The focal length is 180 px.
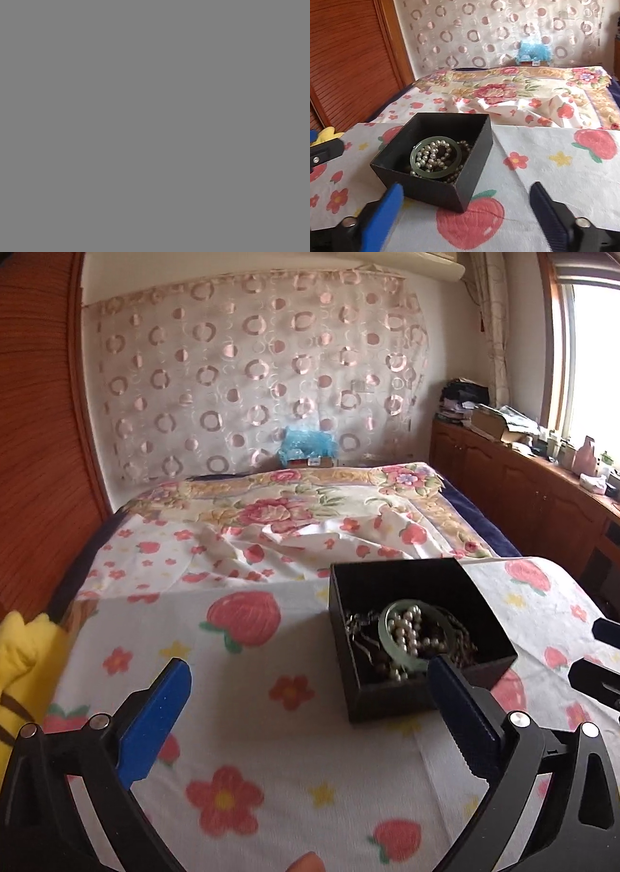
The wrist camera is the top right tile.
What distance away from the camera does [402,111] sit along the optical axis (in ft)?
3.158

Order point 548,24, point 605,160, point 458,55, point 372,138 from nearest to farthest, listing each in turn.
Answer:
point 605,160, point 372,138, point 548,24, point 458,55

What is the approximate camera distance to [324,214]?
216 millimetres

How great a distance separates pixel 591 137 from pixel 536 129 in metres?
0.099

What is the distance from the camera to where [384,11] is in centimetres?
109.4

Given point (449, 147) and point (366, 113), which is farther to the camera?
point (366, 113)

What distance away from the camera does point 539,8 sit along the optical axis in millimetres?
1501

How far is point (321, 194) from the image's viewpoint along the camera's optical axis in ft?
0.839

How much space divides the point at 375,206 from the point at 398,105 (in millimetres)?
1012

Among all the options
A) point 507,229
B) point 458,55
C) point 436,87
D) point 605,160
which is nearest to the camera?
point 507,229

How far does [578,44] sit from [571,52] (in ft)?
0.414

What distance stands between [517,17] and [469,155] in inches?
76.26

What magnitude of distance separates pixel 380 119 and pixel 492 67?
5.050 feet

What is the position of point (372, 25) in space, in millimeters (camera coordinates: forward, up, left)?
(1007, 698, 629)

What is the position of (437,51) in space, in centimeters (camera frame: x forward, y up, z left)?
(210.0, 90.3, 33.6)

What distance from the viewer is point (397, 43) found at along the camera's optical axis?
1.995 meters

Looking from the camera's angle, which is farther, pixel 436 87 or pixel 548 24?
pixel 548 24

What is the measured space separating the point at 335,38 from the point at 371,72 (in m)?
0.354

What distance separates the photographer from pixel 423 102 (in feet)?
3.516

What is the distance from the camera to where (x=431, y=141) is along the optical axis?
0.265 metres

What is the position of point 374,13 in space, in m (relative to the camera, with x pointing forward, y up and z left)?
(1.006, 0.801, 0.631)

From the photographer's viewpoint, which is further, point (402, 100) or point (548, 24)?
point (548, 24)

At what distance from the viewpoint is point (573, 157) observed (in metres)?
0.227
